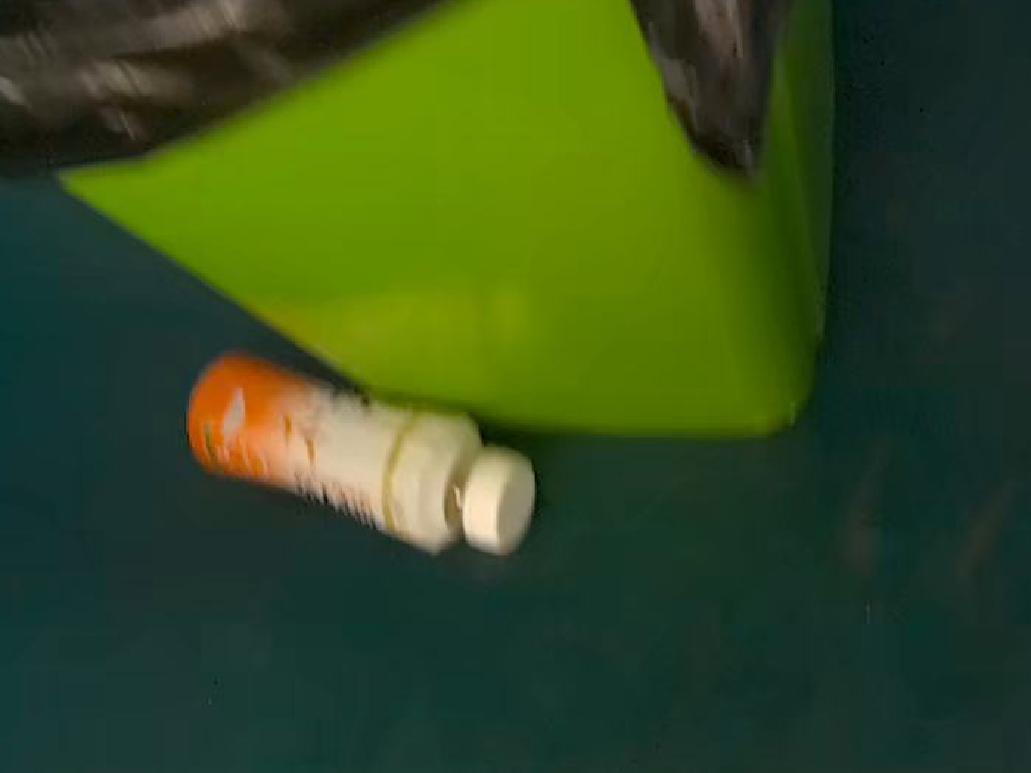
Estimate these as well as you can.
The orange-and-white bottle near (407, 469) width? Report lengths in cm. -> around 5.1 cm
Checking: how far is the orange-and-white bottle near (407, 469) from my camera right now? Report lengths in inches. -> around 18.1 in
